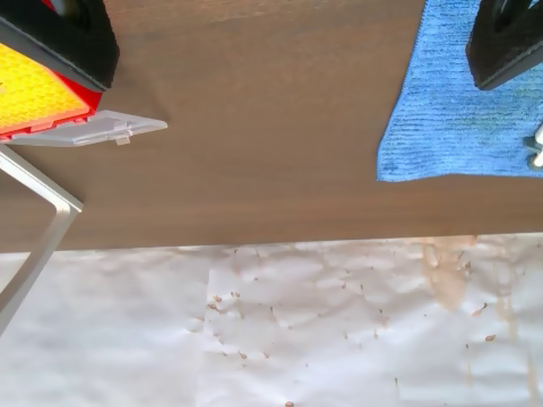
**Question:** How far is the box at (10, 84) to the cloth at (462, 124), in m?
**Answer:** Between the box at (10, 84) and the cloth at (462, 124), the distance is 0.370 m.

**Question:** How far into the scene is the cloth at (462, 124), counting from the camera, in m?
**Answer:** From the look of it, the cloth at (462, 124) is 0.337 m from the camera.

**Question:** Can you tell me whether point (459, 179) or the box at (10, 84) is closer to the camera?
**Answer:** Between point (459, 179) and the box at (10, 84), the lens is nearest to the box at (10, 84).

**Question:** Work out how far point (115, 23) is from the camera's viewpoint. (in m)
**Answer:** The depth of point (115, 23) is 0.282 m.

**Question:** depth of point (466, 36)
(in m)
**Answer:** Looking through the camera, point (466, 36) is about 0.258 m away.

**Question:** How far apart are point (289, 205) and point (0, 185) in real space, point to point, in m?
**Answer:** From point (289, 205) to point (0, 185) it is 0.383 m.

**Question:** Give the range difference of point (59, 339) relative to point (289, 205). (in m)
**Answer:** Along the viewing axis, point (59, 339) lies beyond point (289, 205) by 0.143 m.

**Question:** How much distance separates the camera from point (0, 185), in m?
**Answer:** The z-distance from the camera to point (0, 185) is 0.514 m.

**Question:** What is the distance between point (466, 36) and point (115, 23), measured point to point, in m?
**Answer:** Straight-line distance, point (466, 36) to point (115, 23): 0.261 m.

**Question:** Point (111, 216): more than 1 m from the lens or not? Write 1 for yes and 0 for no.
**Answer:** 0

